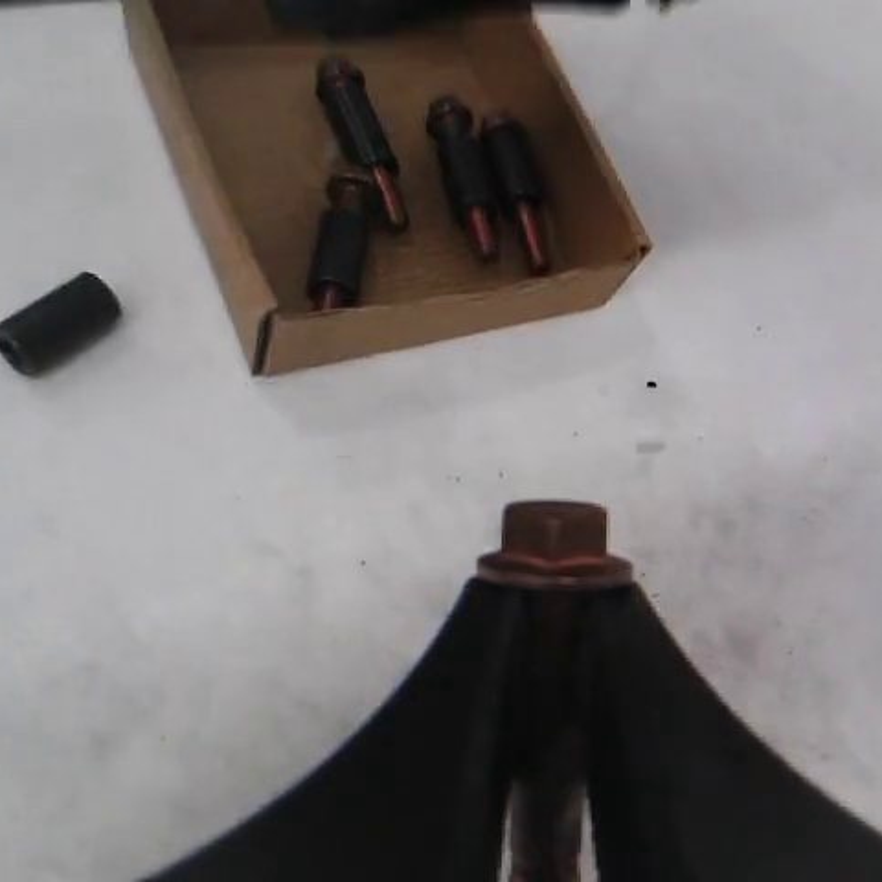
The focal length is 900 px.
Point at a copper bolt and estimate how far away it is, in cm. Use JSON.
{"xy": [555, 535], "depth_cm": 11.0}
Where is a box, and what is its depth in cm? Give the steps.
Pixel: (438, 324)
Opposite edges: (182, 192), (581, 106)
Size in the image = √((581 - 182)² + (192 - 106)²) = 408 px
Actual size ≈ 16.9 cm
Depth = focal length × actual size / size in the image = 900 × 16.9 / 408 = 37.3 cm
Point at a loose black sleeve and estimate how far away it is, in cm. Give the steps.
Pixel: (57, 324)
Opposite edges: (41, 298), (75, 353)
Size in the image = √((75 - 41)² + (353 - 298)²) = 65 px
Actual size ≈ 2.1 cm
Depth = focal length × actual size / size in the image = 900 × 2.1 / 65 = 29.1 cm
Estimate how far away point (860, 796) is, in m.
0.339
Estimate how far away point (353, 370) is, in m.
0.355
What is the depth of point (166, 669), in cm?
27.8
